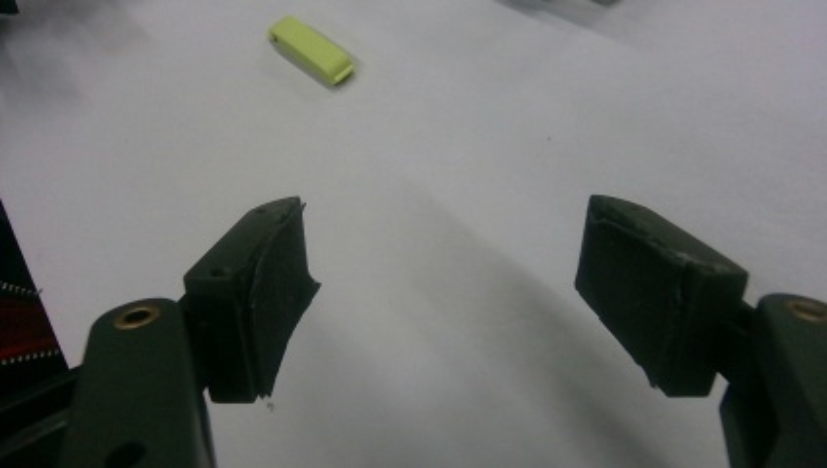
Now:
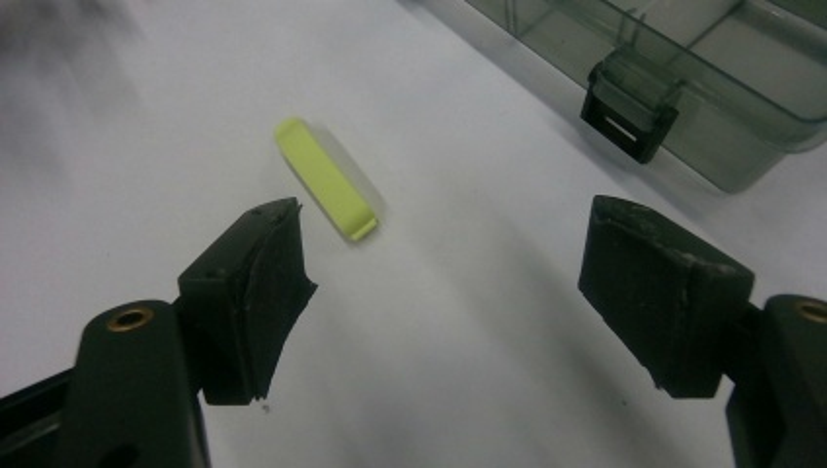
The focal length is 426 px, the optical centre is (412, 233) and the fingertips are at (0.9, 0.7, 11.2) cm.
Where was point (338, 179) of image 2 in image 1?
[321, 42]
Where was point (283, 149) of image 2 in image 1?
[276, 34]
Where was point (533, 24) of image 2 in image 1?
out of view
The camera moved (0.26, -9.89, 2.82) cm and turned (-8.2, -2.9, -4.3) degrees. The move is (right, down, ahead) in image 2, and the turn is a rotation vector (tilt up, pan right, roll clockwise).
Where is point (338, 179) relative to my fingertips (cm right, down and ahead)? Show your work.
Same point in image 1: (321, 42)
Lens distortion: small
Without the rotation = (321, 42) rotated by (8.2, 2.9, 4.3) degrees = (355, -41)
Disparity in y = -41 - 179 = -220 px
Pixels from centre = -41 - 233 = -274 px
Depth = (focal length × move down - pixels from centre × move ahead) / disparity = (426 × (-9.89) - (-274) × 2.82) / (-220) = (-4213.14 - (-772.68)) / (-220) = -3440.46 / (-220) = 15.6 cm
Right of the camera = (x - centre x) × depth / focal length = (338 - 412) × 15.6 / 426 = -2.7 cm
Down from the camera = (y - centre y) × depth / focal length = (179 - 233) × 15.6 / 426 = -2.0 cm
From the fingertips = (right, down, depth) - fingertips = (-2.7, -2.0, 15.6) - (0.9, 0.7, 11.2) = (-3.6, -2.7, 4.4) cm
Is that point where the fingertips would close? no
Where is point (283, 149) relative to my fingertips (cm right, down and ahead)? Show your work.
Same point in image 1: (276, 34)
Lens distortion: small
Without the rotation = (276, 34) rotated by (8.2, 2.9, 4.3) degrees = (308, -52)
Disparity in y = -52 - 149 = -201 px
Pixels from centre = -52 - 233 = -285 px
Depth = (focal length × move down - pixels from centre × move ahead) / disparity = (426 × (-9.89) - (-285) × 2.82) / (-201) = (-4213.14 - (-803.7)) / (-201) = -3409.44 / (-201) = 17.0 cm
Right of the camera = (x - centre x) × depth / focal length = (283 - 412) × 17.0 / 426 = -5.1 cm
Down from the camera = (y - centre y) × depth / focal length = (149 - 233) × 17.0 / 426 = -3.4 cm
From the fingertips = (right, down, depth) - fingertips = (-5.1, -3.4, 17.0) - (0.9, 0.7, 11.2) = (-6.0, -4.1, 5.8) cm
Is that point where the fingertips would close? no
